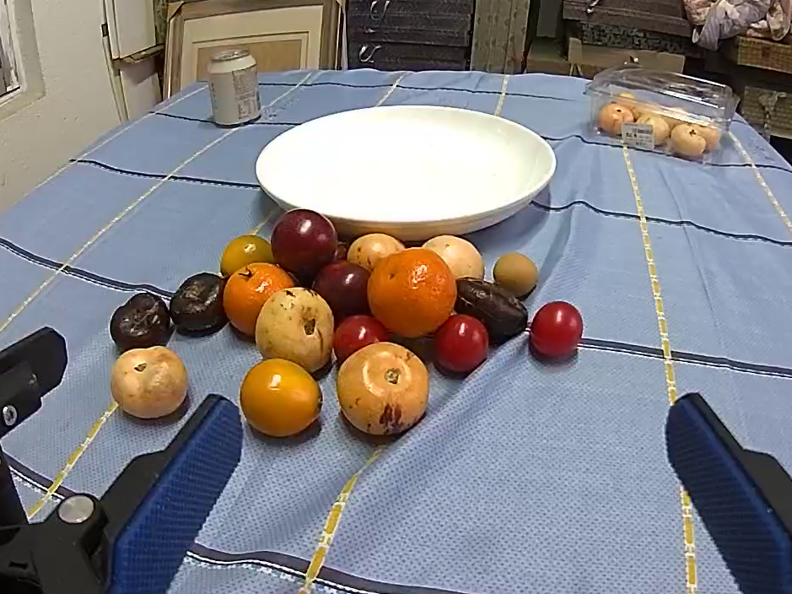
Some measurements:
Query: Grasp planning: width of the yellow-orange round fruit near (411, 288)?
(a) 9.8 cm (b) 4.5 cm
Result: b
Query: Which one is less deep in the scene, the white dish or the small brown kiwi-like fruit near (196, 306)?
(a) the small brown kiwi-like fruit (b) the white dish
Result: a
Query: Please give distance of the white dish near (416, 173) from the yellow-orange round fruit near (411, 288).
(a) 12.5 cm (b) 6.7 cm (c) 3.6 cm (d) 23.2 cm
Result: d
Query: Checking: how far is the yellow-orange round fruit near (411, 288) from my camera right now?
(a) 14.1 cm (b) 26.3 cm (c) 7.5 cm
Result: b
